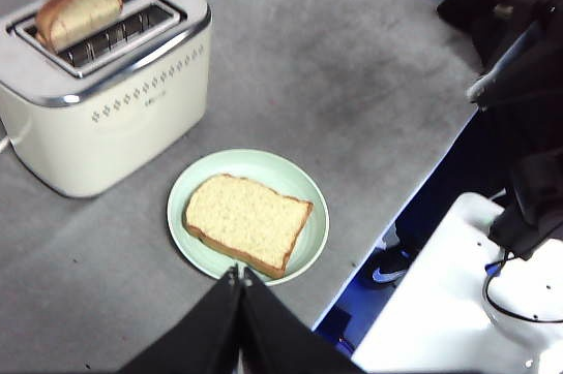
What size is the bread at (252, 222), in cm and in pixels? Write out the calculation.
Actual span ~ 14.0 cm
Opposite edges: (191, 197), (295, 241)
Span in pixels = sqrt((295 - 191)**2 + (241 - 197)**2) = 113 px
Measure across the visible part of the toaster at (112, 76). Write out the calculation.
Actual span ~ 25.6 cm
Opposite edges: (3, 124), (210, 35)
Span in pixels = sqrt((210 - 3)**2 + (124 - 35)**2) = 225 px
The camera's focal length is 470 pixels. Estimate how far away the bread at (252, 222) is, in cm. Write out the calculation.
Distance from the camera = focal length * actual span / span in pixels = 470 * 14.0 / 113 = 58.2 cm
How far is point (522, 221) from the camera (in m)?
0.562
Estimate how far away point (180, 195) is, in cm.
58.9
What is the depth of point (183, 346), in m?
0.087
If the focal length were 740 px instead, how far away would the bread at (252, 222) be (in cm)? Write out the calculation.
Distance from the camera = focal length * actual span / span in pixels = 740 * 14.0 / 113 = 91.7 cm
